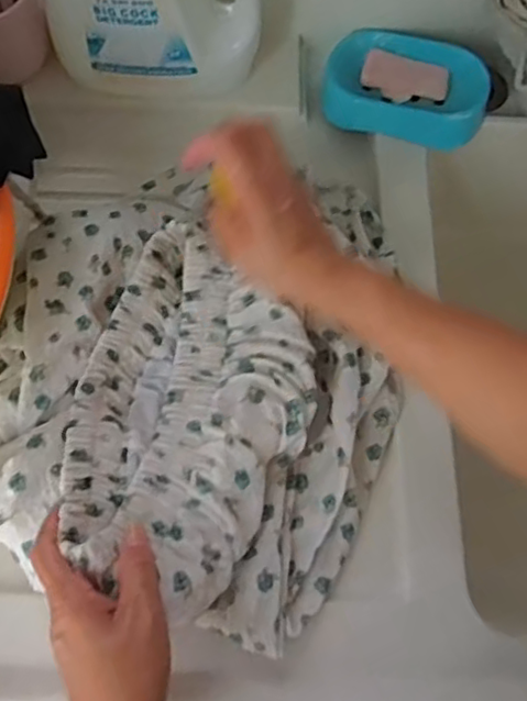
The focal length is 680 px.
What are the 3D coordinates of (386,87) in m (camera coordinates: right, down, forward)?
(0.114, -0.247, 0.608)

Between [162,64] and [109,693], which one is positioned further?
[162,64]

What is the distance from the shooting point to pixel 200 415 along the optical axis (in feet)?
1.616

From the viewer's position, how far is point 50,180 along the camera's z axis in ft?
1.923

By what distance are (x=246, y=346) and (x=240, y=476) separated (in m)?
0.097

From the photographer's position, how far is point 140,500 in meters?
0.464

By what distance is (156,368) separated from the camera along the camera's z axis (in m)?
0.522

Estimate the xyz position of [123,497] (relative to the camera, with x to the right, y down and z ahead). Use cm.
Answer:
(-9.4, 9.4, 46.7)

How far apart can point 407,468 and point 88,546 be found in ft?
0.770

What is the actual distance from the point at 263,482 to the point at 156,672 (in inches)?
5.19

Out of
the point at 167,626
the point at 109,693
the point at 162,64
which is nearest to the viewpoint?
the point at 109,693

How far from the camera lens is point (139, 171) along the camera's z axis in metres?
0.597

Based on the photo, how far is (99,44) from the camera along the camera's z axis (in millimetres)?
523

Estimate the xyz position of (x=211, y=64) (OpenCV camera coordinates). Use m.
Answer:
(-0.045, -0.247, 0.551)

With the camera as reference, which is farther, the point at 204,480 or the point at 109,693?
the point at 204,480

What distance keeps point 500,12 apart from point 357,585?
1.525 feet

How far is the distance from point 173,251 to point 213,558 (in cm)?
23.1

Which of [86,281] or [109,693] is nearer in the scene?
[109,693]

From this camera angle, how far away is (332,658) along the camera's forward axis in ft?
1.620

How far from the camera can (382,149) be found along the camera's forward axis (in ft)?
1.933

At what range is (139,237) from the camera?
0.534 m

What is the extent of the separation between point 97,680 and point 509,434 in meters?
0.258

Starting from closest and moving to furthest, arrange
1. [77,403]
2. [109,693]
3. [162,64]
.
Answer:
[109,693], [77,403], [162,64]
